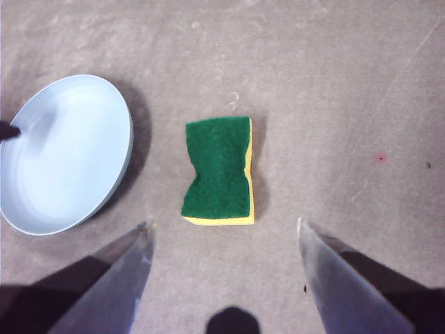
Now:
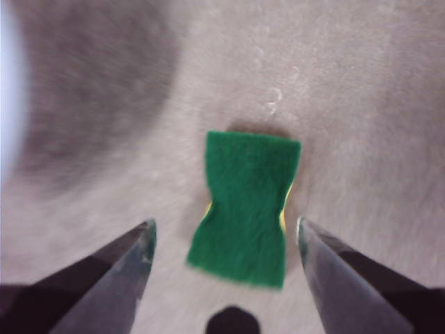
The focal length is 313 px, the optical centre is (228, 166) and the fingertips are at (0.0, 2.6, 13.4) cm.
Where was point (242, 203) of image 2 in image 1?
[213, 164]
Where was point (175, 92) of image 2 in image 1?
[165, 111]
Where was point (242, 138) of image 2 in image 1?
[208, 122]
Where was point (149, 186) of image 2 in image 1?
[154, 177]
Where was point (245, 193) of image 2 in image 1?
[215, 157]
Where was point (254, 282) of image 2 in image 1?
[229, 214]
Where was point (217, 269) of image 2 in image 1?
[202, 212]
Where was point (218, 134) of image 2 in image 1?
[192, 124]
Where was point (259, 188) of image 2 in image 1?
[224, 152]
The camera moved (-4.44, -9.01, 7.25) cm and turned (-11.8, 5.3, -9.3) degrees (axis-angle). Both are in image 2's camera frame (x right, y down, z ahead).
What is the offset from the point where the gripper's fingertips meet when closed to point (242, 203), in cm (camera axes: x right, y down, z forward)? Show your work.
Match in image 1: (213, 164)
Lens distortion: small
Without the rotation = (213, 164) rotated by (11.8, -5.3, 9.3) degrees = (189, 94)
Disparity in y = 94 - 203 = -109 px
Pixels from centre = 94 - 166 = -72 px
Depth = (focal length * move down - pixels from centre * move ahead) / disparity = (313 * (-9.01) - (-72) * 7.25) / (-109) = (-2820.13 - (-522)) / (-109) = -2298.13 / (-109) = 21.1 cm
Right of the camera = (x - centre x) * depth / focal length = (242 - 228) * 21.1 / 313 = 0.9 cm
Down from the camera = (y - centre y) * depth / focal length = (203 - 166) * 21.1 / 313 = 2.5 cm
From the fingertips = (right, down, depth) - fingertips = (0.9, 2.5, 21.1) - (0.0, 2.6, 13.4) = (0.9, -0.1, 7.7) cm
Between the fingers? no
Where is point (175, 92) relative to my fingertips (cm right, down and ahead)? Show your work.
Match in image 1: (165, 111)
Lens distortion: small
Without the rotation = (165, 111) rotated by (11.8, -5.3, 9.3) degrees = (145, 26)
Disparity in y = 26 - 92 = -66 px
Pixels from centre = 26 - 166 = -140 px
Depth = (focal length * move down - pixels from centre * move ahead) / disparity = (313 * (-9.01) - (-140) * 7.25) / (-66) = (-2820.13 - (-1015)) / (-66) = -1805.13 / (-66) = 27.4 cm
Right of the camera = (x - centre x) * depth / focal length = (175 - 228) * 27.4 / 313 = -4.6 cm
Down from the camera = (y - centre y) * depth / focal length = (92 - 166) * 27.4 / 313 = -6.5 cm
From the fingertips = (right, down, depth) - fingertips = (-4.6, -6.5, 27.4) - (0.0, 2.6, 13.4) = (-4.6, -9.1, 14.0) cm
Between the fingers? no
